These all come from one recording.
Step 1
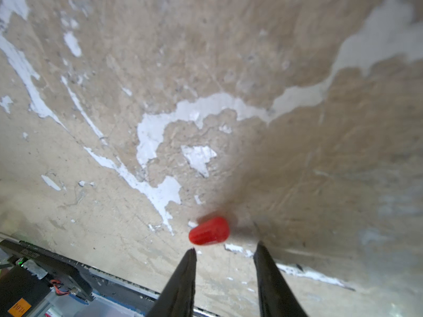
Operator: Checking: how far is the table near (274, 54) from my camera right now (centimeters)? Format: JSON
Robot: {"answer_cm": 4.9}
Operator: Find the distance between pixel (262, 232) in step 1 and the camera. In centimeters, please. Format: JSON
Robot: {"answer_cm": 8.6}
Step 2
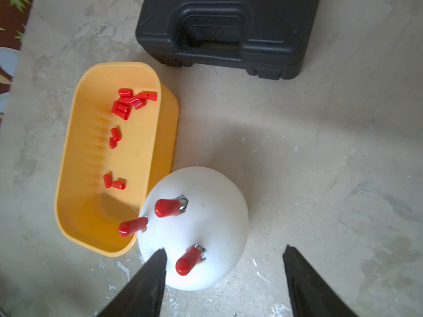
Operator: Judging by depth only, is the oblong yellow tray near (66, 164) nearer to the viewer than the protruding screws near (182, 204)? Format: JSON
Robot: {"answer": false}
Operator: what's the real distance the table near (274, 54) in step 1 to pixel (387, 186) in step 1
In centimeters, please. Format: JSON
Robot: {"answer_cm": 5.3}
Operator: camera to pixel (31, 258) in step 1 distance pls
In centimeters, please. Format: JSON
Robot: {"answer_cm": 28.6}
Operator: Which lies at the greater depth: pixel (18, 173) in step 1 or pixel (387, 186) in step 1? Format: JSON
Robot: {"answer": "pixel (18, 173) in step 1"}
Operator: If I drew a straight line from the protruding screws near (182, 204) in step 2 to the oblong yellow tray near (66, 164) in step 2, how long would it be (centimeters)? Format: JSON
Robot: {"answer_cm": 24.4}
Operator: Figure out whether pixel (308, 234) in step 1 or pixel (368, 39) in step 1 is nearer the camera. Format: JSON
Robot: {"answer": "pixel (368, 39) in step 1"}
